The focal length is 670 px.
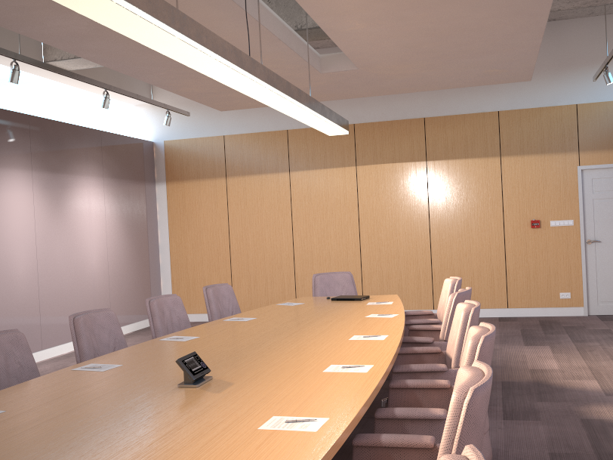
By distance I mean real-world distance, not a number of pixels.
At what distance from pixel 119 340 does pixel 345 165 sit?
6.03m

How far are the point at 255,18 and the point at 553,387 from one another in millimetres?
3931

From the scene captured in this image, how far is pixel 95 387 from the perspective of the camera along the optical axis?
10.9 ft

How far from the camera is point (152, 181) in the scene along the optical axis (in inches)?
443

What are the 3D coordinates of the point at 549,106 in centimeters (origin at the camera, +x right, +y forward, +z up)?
(351, 961, 179)

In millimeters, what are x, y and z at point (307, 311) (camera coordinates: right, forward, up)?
(10, 5836, -711)

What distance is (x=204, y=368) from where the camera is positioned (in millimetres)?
3355

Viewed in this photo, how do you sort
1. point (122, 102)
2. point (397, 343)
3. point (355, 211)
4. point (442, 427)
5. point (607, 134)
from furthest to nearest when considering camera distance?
point (122, 102) → point (355, 211) → point (607, 134) → point (397, 343) → point (442, 427)

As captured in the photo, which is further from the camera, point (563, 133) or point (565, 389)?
point (563, 133)

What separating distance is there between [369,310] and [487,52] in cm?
284

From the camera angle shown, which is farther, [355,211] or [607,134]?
[355,211]

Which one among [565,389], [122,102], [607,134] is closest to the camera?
[565,389]

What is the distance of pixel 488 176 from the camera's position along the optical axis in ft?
32.3

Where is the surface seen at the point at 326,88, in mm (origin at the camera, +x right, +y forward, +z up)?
(236, 7878, 1660)

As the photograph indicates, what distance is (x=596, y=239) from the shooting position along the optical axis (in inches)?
375

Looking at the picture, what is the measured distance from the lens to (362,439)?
271 cm

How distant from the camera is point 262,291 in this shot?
10.9m

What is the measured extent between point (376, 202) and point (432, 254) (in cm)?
118

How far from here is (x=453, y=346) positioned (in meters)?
4.35

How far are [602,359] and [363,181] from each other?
15.4 feet

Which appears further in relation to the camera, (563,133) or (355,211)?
(355,211)

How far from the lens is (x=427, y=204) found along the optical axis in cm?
1010

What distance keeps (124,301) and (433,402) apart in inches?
295
